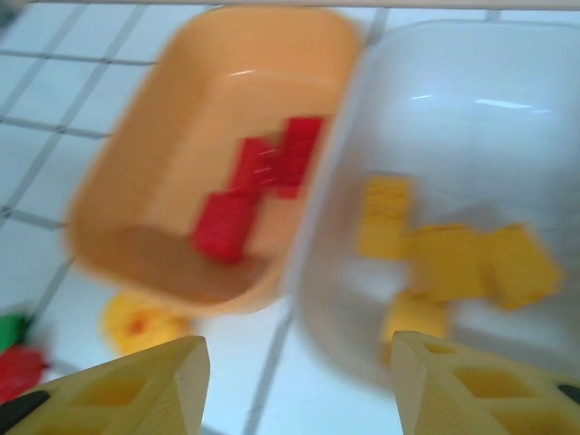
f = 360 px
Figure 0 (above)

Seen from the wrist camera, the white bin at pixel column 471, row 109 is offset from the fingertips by 139 mm to the right.
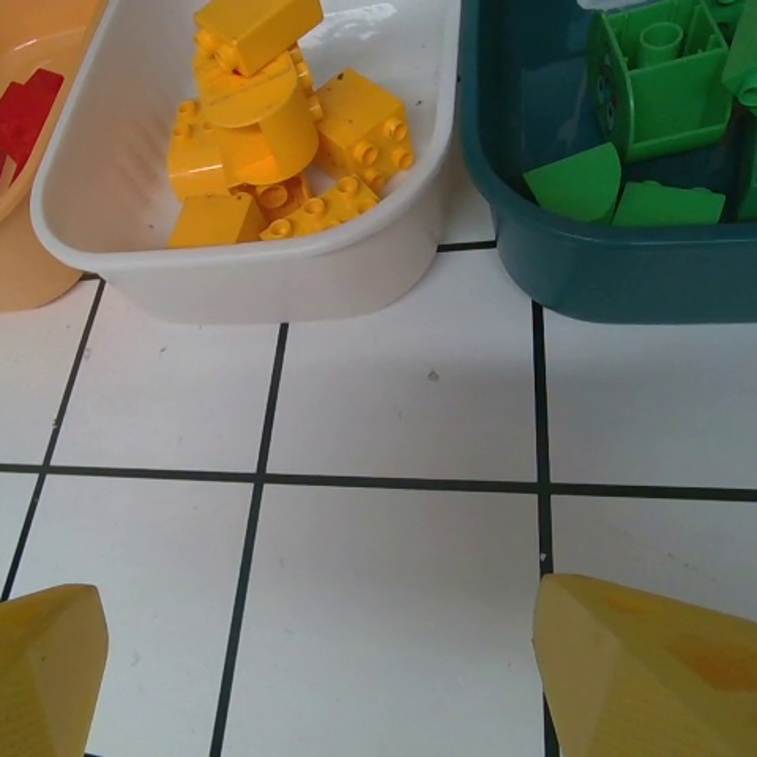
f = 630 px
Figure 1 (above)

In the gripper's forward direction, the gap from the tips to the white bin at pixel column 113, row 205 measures 222 mm.
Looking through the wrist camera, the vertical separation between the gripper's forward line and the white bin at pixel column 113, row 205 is 19 mm up.
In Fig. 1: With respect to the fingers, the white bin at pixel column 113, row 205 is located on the left.
